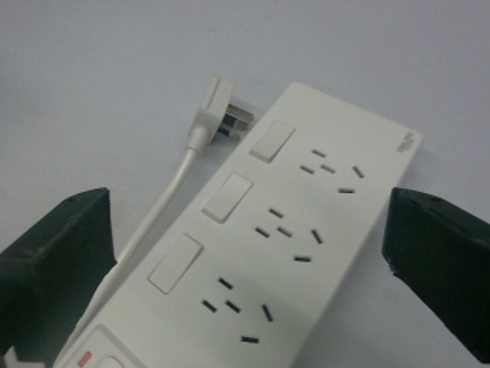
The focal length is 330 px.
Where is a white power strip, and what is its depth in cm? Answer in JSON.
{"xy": [218, 304], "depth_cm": 15.4}
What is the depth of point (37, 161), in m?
0.244
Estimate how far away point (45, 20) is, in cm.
33.6
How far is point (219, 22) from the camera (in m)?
0.296
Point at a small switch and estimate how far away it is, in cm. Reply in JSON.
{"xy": [268, 146], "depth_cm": 19.2}
